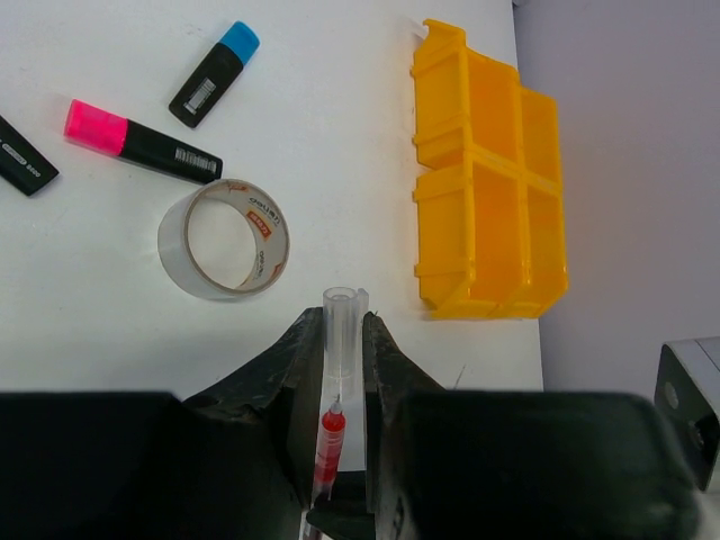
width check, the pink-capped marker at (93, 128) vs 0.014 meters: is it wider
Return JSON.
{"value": true}
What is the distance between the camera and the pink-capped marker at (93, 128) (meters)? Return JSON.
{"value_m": 0.281}
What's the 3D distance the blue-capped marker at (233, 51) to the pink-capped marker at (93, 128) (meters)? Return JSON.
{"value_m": 0.134}
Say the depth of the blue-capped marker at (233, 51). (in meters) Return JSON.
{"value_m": 0.356}
